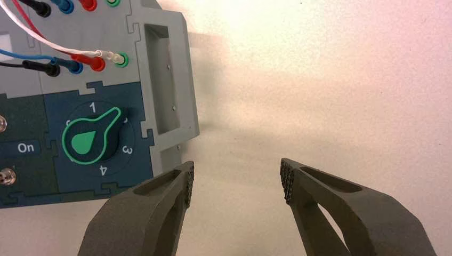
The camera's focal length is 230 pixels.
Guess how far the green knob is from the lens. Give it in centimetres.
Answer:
19.9
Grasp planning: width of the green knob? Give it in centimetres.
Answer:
5.2
